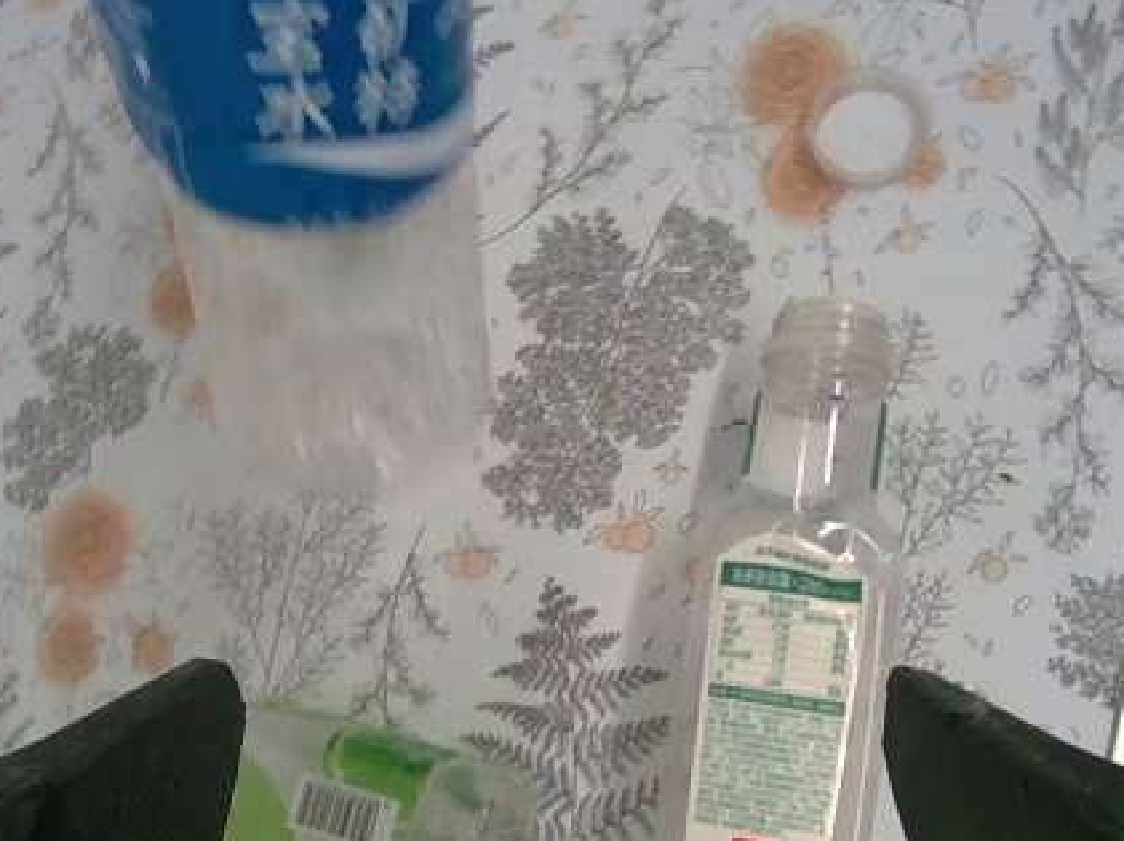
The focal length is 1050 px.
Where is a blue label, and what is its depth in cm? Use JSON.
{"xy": [295, 84], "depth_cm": 15.7}
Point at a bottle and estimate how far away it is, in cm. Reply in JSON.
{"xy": [767, 791], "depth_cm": 28.7}
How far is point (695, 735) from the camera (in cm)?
29.4
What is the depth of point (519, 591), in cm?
37.6
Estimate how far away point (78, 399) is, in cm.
43.1
